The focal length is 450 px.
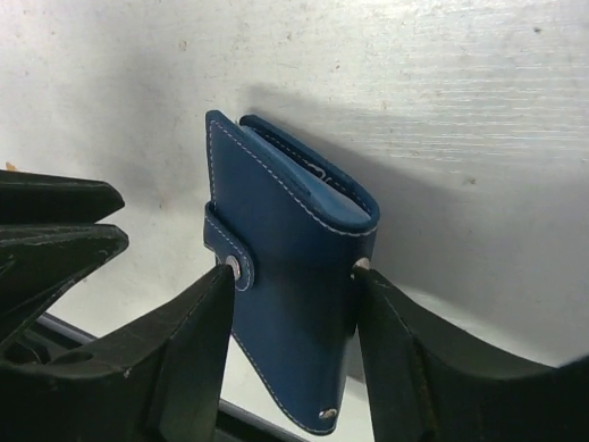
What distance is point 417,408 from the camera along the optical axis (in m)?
0.074

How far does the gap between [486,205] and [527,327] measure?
0.133ft

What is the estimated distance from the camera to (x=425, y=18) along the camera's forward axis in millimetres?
116

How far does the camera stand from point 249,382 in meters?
0.237

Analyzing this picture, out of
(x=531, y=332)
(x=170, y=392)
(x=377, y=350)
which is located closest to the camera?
(x=170, y=392)

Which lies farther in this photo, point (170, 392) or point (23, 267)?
point (23, 267)

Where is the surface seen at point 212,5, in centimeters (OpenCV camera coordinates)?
(-2.8, -7.5, 15.4)

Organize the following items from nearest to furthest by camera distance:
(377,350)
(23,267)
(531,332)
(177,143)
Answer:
(377,350)
(531,332)
(23,267)
(177,143)

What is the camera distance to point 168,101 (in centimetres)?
18.7

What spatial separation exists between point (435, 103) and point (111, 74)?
0.488 feet

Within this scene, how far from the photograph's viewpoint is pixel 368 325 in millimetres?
124

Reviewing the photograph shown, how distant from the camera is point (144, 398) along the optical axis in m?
0.066

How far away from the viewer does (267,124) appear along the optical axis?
6.13 inches

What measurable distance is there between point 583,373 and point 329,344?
0.374 ft

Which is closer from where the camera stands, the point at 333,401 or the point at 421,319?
the point at 421,319

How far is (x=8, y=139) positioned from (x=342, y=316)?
26.5cm

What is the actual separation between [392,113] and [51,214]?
0.137 m

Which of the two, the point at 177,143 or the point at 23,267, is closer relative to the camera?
the point at 23,267

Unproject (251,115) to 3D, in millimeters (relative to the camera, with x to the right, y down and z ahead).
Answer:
(-15, -38, 161)

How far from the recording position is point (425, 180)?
0.134m

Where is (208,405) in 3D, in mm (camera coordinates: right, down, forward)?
(-21, 45, 110)

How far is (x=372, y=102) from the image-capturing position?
13.4 cm

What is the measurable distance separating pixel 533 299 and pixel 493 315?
0.014 metres
